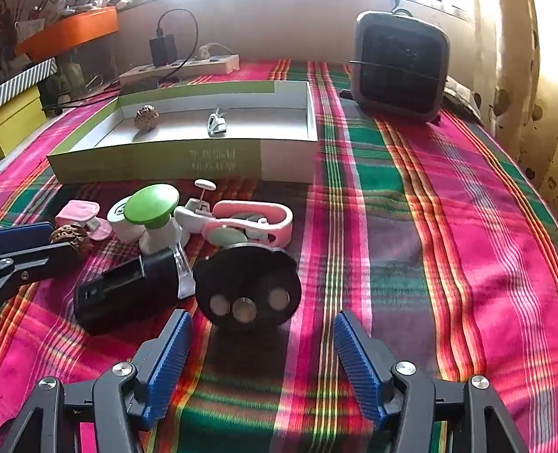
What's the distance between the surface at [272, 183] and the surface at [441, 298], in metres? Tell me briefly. Best guess: 0.136 m.
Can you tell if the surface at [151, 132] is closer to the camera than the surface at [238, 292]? Nope
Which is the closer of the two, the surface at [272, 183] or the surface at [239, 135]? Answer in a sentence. That's the surface at [272, 183].
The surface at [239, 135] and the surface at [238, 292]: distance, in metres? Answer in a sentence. I'd say 0.181 m.
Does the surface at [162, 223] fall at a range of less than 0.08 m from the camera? Nope
